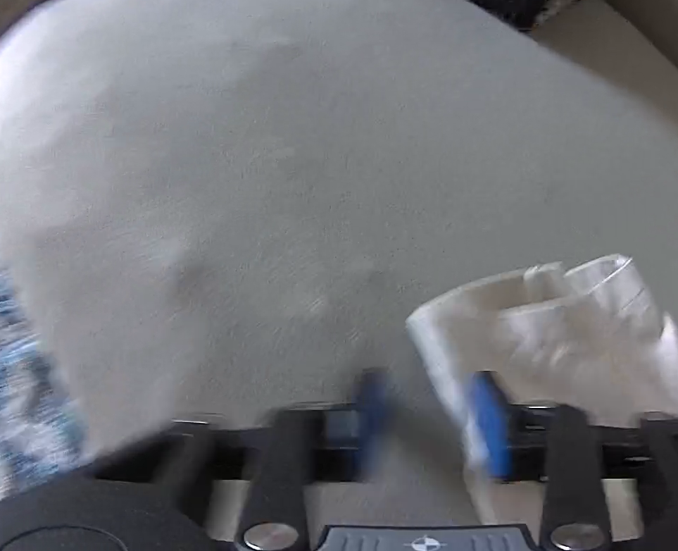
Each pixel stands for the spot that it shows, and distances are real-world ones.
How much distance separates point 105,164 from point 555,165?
0.22 meters

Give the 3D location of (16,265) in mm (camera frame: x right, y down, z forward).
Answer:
(-115, -2, 157)

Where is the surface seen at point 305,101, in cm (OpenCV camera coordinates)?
(-1.6, -7.7, 21.9)

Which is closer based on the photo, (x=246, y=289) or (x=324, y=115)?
(x=246, y=289)

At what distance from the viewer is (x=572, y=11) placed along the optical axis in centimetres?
38.0

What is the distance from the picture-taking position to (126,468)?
0.264 ft

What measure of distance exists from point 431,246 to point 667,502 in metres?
0.15

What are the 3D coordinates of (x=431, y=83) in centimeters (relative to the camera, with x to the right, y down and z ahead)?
(4.7, -10.0, 25.2)

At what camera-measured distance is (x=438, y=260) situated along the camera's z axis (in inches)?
7.68

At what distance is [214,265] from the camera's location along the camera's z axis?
16.8cm

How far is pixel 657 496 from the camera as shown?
0.204 ft

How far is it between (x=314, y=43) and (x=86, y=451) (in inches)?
8.21

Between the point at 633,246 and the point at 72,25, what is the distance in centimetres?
31.8

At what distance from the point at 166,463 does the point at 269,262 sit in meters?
0.10

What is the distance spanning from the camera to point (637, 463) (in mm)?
75

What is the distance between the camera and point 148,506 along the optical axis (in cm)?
6.6

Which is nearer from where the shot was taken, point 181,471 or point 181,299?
point 181,471

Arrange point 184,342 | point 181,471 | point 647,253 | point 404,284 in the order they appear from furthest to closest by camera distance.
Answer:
point 647,253 → point 404,284 → point 184,342 → point 181,471

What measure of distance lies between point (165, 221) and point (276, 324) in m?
0.05

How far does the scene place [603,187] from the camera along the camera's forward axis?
0.25 meters

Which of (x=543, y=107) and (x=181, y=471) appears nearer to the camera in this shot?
(x=181, y=471)

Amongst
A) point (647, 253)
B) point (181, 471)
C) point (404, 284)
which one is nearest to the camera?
point (181, 471)

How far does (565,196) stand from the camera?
0.787ft
